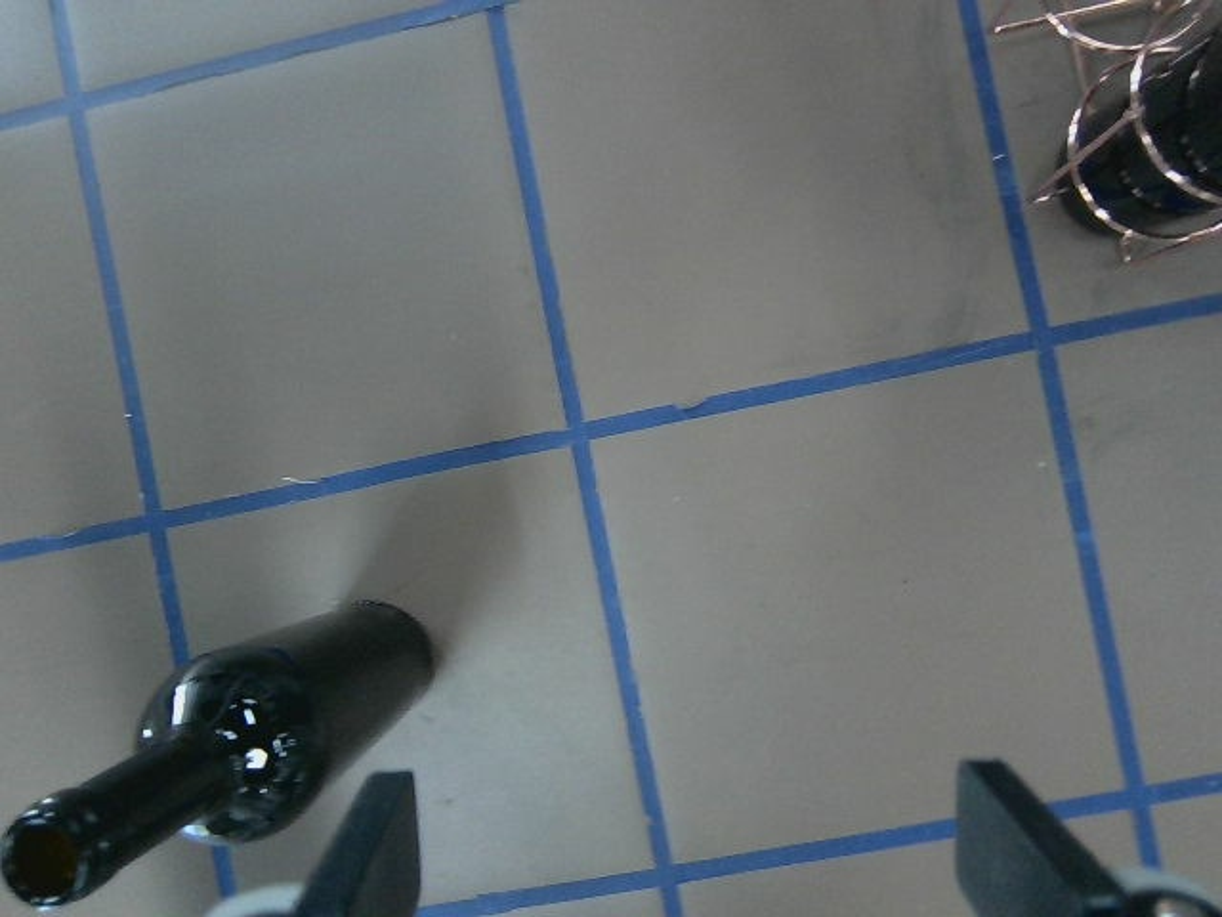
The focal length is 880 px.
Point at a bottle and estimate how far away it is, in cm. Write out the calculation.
Position in the image: (264, 717)
Endpoints: (156, 692), (282, 828)
Span in the image = √((282 - 156)² + (828 - 692)²) = 185 px
Actual span ≈ 7.0 cm
Depth = focal length × actual span / span in the image = 880 × 7.0 / 185 = 33.3 cm
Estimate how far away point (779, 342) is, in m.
0.46
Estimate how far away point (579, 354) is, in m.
0.47
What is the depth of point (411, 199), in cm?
47.5
